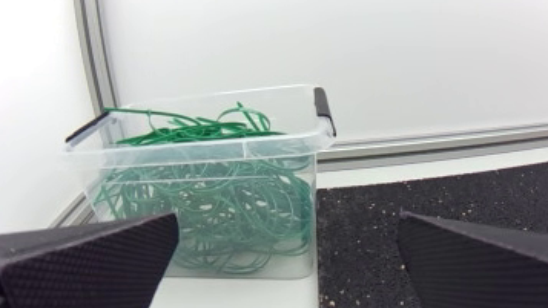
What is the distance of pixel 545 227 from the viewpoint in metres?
0.334

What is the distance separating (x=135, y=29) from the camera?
57.7 cm

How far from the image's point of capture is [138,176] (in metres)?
0.318

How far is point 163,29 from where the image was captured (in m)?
0.574

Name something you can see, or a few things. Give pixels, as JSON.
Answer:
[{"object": "transparent bin", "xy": [212, 180]}]

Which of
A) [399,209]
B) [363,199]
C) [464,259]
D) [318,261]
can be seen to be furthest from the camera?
[363,199]

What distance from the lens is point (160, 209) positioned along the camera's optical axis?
334 millimetres

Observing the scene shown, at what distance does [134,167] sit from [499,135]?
1.991 feet

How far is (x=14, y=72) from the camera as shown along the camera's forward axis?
38.2cm

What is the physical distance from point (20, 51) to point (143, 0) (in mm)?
248

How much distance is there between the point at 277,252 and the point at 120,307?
0.949 ft

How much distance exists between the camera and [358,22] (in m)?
0.542

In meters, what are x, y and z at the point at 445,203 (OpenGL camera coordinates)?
(0.235, -0.071, -0.434)

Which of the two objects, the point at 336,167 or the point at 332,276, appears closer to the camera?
the point at 332,276

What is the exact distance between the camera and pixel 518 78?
546 millimetres

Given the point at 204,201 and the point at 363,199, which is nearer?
the point at 204,201

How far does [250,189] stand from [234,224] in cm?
4.8

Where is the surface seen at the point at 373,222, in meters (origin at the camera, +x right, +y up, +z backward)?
(0.126, -0.089, -0.424)
